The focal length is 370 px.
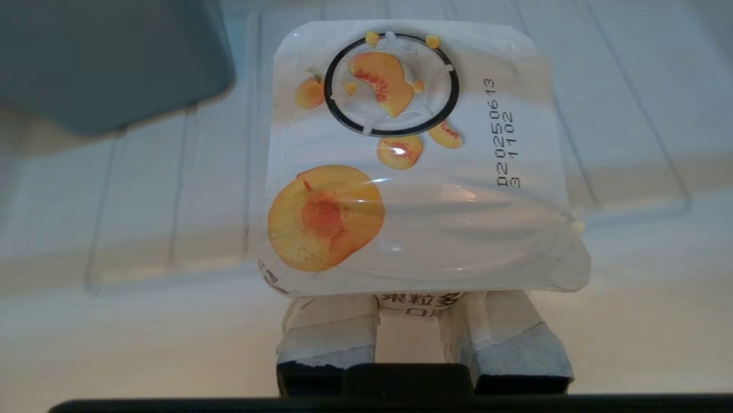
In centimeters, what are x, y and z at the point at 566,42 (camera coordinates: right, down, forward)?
(16.6, -13.7, 30.9)

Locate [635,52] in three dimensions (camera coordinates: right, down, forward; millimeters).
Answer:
(219, -126, 302)

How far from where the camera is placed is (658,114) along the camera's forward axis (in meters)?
0.278

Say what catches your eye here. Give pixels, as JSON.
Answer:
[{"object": "tiny yogurt-style cup", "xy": [415, 166]}, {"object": "grey-blue bin", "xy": [108, 58]}]

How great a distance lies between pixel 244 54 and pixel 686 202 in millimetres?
364

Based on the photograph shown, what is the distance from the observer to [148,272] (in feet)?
0.854

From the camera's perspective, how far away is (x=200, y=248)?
265 mm

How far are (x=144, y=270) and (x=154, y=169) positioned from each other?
0.267 feet

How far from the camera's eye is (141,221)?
27.6cm

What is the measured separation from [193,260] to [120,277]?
0.052 m

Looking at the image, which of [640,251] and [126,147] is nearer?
[640,251]

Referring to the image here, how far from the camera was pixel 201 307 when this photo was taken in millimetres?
247

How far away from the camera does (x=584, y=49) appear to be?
30.7 cm

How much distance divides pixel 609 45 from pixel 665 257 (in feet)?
0.593

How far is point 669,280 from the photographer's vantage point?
0.231 meters

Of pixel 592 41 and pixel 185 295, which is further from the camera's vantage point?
pixel 592 41

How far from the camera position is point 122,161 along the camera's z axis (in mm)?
298
